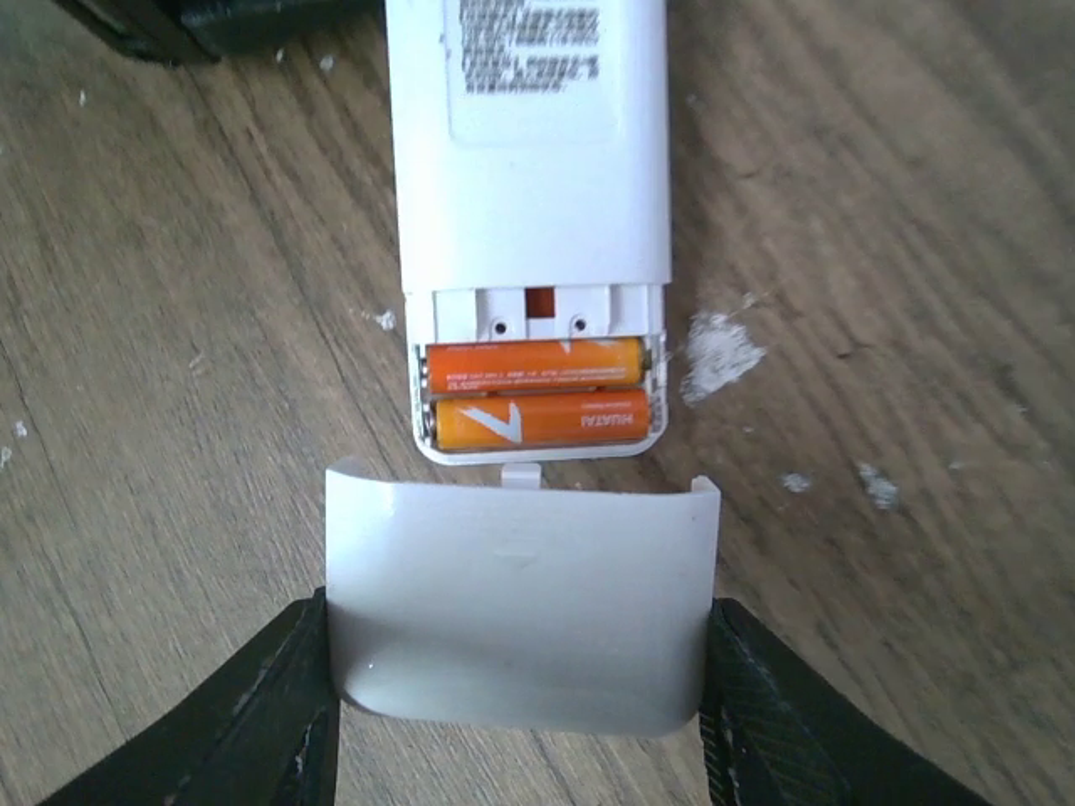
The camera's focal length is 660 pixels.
Comparing the wooden table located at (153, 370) and the white remote control, the more distant object is the wooden table.
A string stretched from the white battery cover located at (513, 588) to the white remote control located at (529, 185) would measure 76 mm.
The true length of the white battery cover, not its pixel size, is 52 mm.
